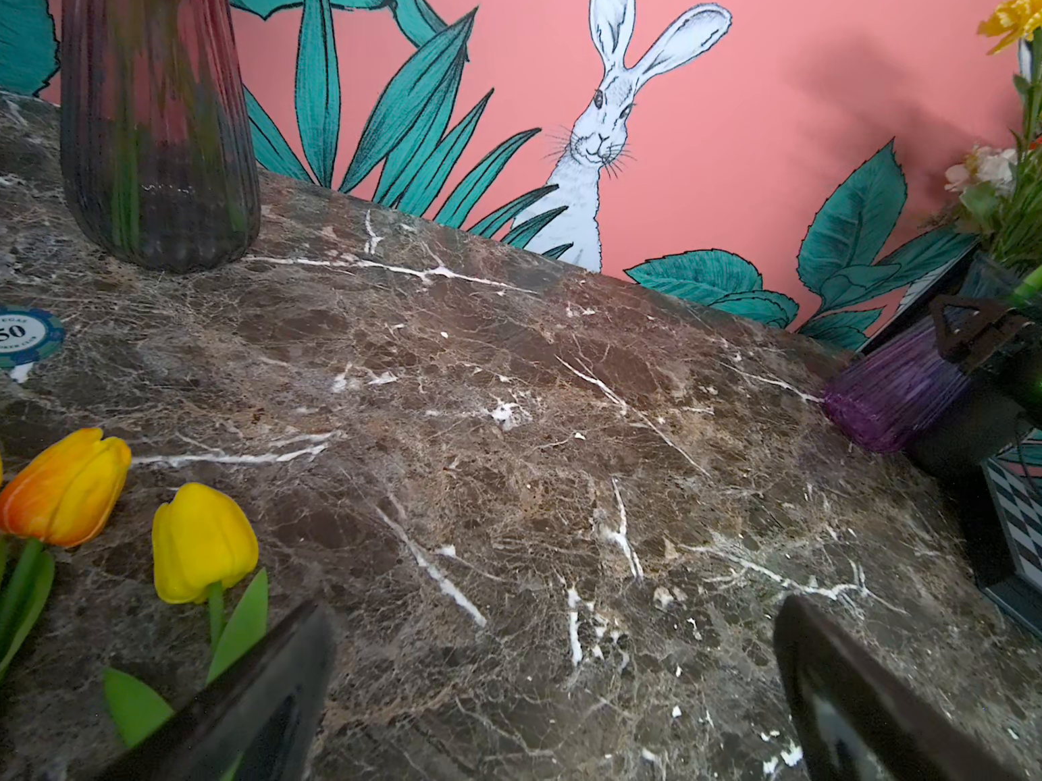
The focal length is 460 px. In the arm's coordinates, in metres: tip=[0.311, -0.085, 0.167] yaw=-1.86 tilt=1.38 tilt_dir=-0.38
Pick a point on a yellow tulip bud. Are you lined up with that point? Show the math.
Yellow tulip bud: pixel (54, 506)
Spot straight below the gripper: below the picture
Offset right in the picture ≈ -0.152 m
Offset up in the picture ≈ 0.061 m
Picture right, in the arm's axes = (cos(yaw), sin(yaw)) = (cos(-1.86), sin(-1.86)) = (-0.285, -0.958)
Picture up, in the arm's axes = (-sin(yaw), cos(yaw)) = (0.958, -0.285)
Move = offset right * picture right + offset up * picture up = -0.152 * (-0.285, -0.958) + 0.061 * (0.958, -0.285) = (0.102, 0.128) m
Target = tip + move = (0.311, -0.085) + (0.102, 0.128) = (0.413, 0.043) m
Distance to move = sqrt(0.102^2 + 0.128^2) = 0.164 m
Lined up (within 0.02 m)? 0.164 >= 0.02, so no
